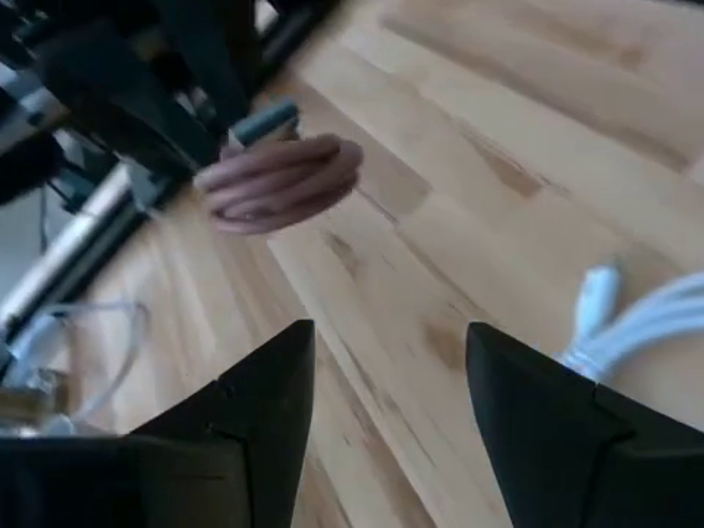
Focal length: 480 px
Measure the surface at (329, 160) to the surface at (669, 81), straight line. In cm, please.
Roughly 23.5 centimetres.
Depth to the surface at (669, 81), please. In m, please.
Roughly 0.278 metres.
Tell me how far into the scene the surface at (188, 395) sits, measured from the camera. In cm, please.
Roughly 41.1 centimetres.
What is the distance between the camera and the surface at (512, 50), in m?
Roughly 0.362 metres.
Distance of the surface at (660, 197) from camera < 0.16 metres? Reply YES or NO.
NO.
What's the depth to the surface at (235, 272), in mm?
Roughly 447 millimetres.
